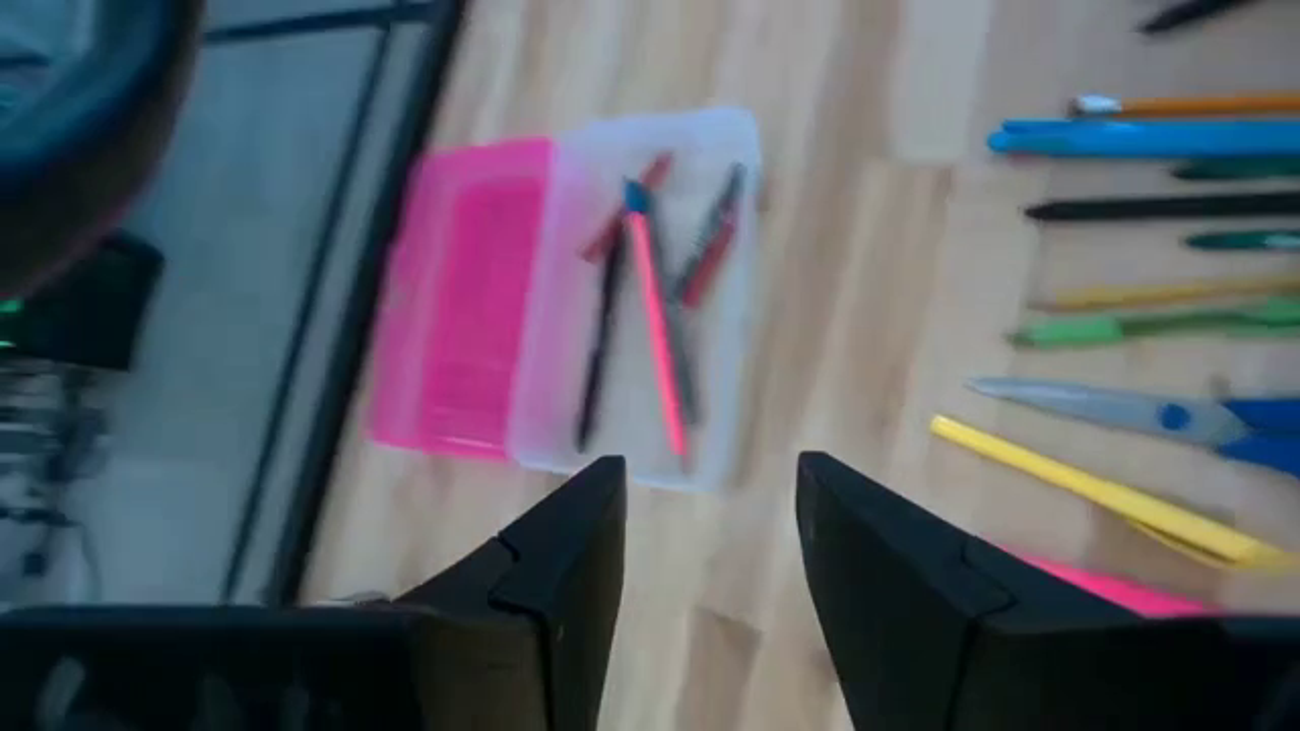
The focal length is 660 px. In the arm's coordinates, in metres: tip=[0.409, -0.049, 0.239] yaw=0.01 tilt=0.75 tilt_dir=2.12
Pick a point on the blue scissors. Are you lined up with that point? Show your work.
Blue scissors: at (1244, 427)
Going straight down, the gripper lands at: (892, 532)
Gap right in the picture ≈ 0.140 m
Gap up in the picture ≈ 0.039 m
Picture right, in the arm's axes = (cos(yaw), sin(yaw)) = (cos(0.01), sin(0.01)) = (1.000, 0.010)
Picture up, in the arm's axes = (-sin(yaw), cos(yaw)) = (-0.010, 1.000)
Move = gap right × picture right + gap up × picture up = 0.140 × (1.000, 0.010) + 0.039 × (-0.010, 1.000) = (0.140, 0.040) m
New position = tip + move = (0.409, -0.049) + (0.140, 0.040) = (0.549, -0.009) m
Length of the move = √(0.140² + 0.040²) = 0.146 m
Lined up (within 0.02 m)? 0.146 ≥ 0.02, so no
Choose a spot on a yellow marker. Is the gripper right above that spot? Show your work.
Yellow marker: at (1215, 545)
Going straight down, the gripper lands at: (892, 532)
Gap right in the picture ≈ 0.123 m
Gap up in the picture ≈ -0.008 m
Picture right, in the arm's axes = (cos(yaw), sin(yaw)) = (cos(0.01), sin(0.01)) = (1.000, 0.010)
Picture up, in the arm's axes = (-sin(yaw), cos(yaw)) = (-0.010, 1.000)
Move = gap right × picture right + gap up × picture up = 0.123 × (1.000, 0.010) + (-0.008) × (-0.010, 1.000) = (0.123, -0.007) m
New position = tip + move = (0.409, -0.049) + (0.123, -0.007) = (0.532, -0.056) m
Length of the move = √(0.123² + (-0.007)²) = 0.123 m
Lined up (within 0.02 m)? 0.123 ≥ 0.02, so no
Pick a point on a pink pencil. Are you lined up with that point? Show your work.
Pink pencil: at (634, 191)
Going straight down, the gripper lands at: (892, 532)
Gap right in the picture ≈ -0.131 m
Gap up in the picture ≈ 0.208 m
Picture right, in the arm's axes = (cos(yaw), sin(yaw)) = (cos(0.01), sin(0.01)) = (1.000, 0.010)
Picture up, in the arm's axes = (-sin(yaw), cos(yaw)) = (-0.010, 1.000)
Move = gap right × picture right + gap up × picture up = -0.131 × (1.000, 0.010) + 0.208 × (-0.010, 1.000) = (-0.133, 0.207) m
New position = tip + move = (0.409, -0.049) + (-0.133, 0.207) = (0.276, 0.158) m
Length of the move = √((-0.133)² + 0.207²) = 0.246 m
Lined up (within 0.02 m)? 0.246 ≥ 0.02, so no
